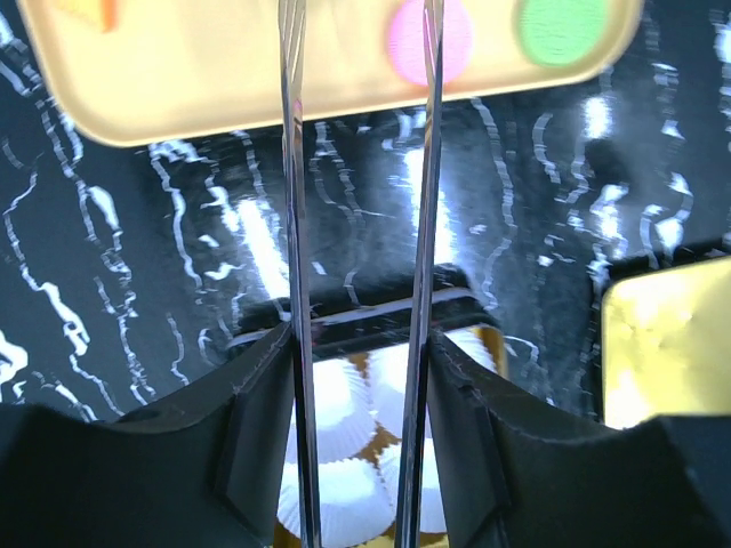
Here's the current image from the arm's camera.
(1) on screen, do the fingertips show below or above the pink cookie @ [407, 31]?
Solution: In the photo, the fingertips are below the pink cookie @ [407, 31].
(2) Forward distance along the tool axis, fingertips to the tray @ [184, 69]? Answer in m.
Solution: Approx. 0.159 m.
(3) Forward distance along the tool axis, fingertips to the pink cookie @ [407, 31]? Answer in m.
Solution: Approx. 0.172 m.
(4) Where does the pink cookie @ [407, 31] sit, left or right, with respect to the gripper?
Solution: Pretty sure it's right.
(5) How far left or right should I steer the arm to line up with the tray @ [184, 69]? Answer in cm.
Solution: Something like 9.8 cm left.
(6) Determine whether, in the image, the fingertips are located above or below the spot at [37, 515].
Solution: The fingertips appear above the spot at [37, 515] in the image.
